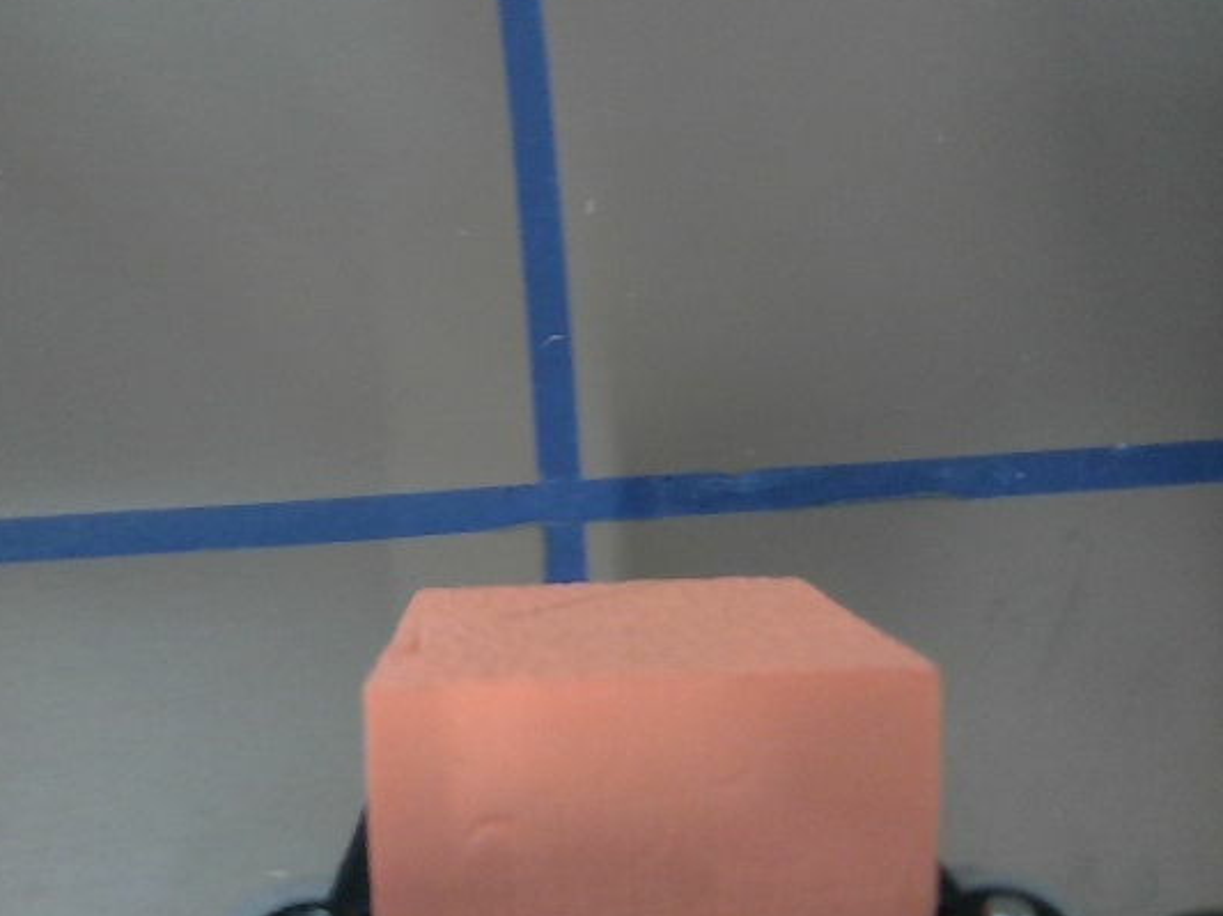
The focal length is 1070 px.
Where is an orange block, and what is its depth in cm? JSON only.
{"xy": [634, 779], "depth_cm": 11.1}
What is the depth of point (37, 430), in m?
0.24
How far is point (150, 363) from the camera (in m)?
0.24
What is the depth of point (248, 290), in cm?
24.5
